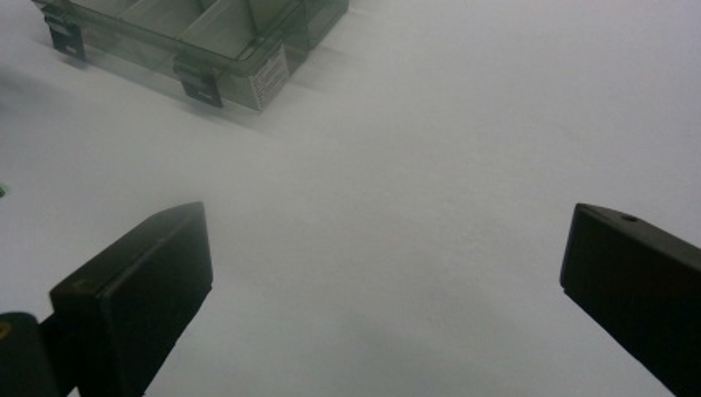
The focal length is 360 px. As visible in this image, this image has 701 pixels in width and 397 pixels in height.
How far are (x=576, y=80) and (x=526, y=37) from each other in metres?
0.049

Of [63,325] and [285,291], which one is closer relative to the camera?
[63,325]

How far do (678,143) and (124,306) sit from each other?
0.902 ft

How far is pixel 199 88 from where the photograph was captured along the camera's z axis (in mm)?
221

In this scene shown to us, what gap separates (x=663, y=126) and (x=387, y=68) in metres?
0.170

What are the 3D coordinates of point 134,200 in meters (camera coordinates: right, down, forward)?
(-0.121, 0.001, 0.201)

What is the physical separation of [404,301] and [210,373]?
0.092m

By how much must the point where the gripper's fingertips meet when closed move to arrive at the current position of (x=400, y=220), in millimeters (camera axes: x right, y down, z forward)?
(18, 3, 77)

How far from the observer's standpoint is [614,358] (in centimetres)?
15.3

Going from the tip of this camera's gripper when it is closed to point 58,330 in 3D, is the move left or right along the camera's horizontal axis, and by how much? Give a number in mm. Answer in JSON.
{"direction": "left", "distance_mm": 56}

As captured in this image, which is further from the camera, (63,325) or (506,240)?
(506,240)

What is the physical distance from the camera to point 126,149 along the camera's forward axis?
22.0 cm

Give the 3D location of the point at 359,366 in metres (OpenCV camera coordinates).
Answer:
(0.005, 0.072, 0.155)

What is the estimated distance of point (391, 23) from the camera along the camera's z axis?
0.883ft

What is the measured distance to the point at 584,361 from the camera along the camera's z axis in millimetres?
152

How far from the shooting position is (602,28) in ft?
0.843

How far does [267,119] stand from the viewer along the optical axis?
0.745 feet

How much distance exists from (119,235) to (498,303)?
0.642ft

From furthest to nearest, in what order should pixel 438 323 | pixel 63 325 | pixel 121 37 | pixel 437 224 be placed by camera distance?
pixel 121 37 → pixel 437 224 → pixel 438 323 → pixel 63 325

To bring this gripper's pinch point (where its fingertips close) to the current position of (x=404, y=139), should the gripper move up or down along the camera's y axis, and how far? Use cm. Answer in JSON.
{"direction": "up", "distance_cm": 4.4}

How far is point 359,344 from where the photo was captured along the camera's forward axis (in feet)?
0.523

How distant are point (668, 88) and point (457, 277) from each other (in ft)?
0.632

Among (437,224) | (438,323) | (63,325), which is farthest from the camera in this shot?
(437,224)

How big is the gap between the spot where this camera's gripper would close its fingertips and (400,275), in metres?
0.070

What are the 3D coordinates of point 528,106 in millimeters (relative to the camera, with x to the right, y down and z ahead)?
(112, -58, 223)

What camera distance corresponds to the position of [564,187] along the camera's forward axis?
0.194m
